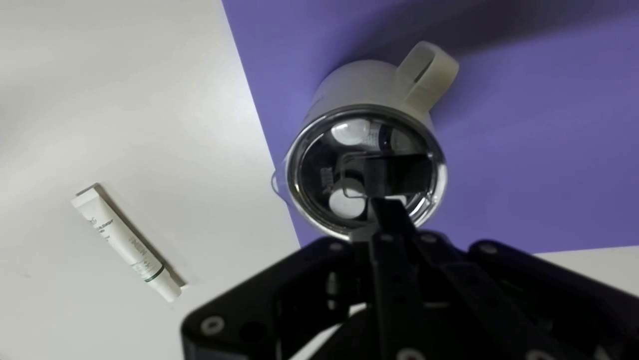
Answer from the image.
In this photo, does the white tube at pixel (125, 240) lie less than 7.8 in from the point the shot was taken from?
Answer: no
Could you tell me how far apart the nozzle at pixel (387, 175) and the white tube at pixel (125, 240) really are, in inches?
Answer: Straight line: 11.4 in.
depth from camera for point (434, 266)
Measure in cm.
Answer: Close to 10.9 cm.
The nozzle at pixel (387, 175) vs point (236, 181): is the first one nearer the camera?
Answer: yes
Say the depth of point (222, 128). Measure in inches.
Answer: Depth: 11.9 in.
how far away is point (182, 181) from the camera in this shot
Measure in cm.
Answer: That's 33.4 cm.
